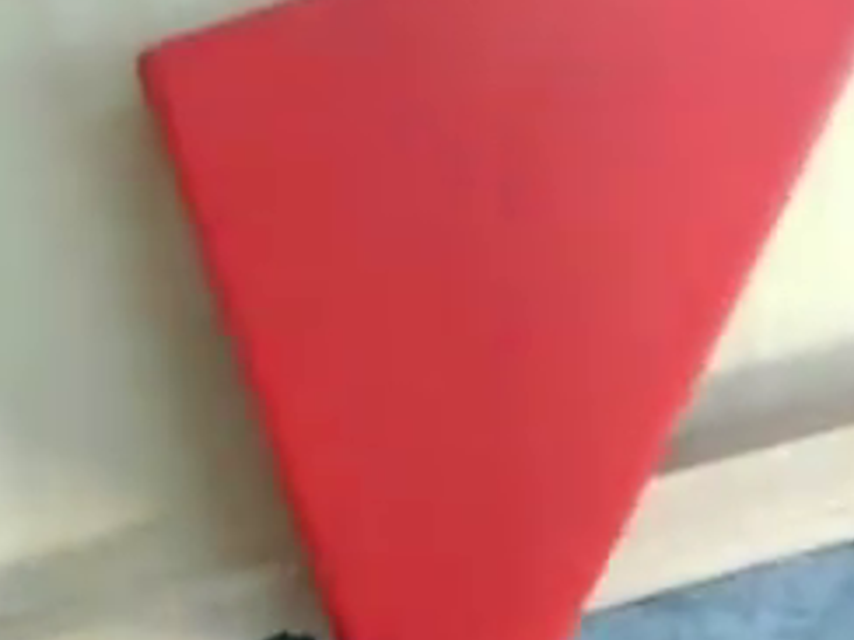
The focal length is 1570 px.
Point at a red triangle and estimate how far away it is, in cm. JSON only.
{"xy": [491, 173], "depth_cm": 12.2}
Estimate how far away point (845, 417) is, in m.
0.13
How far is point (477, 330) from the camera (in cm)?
12.4
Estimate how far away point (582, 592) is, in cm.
12.8
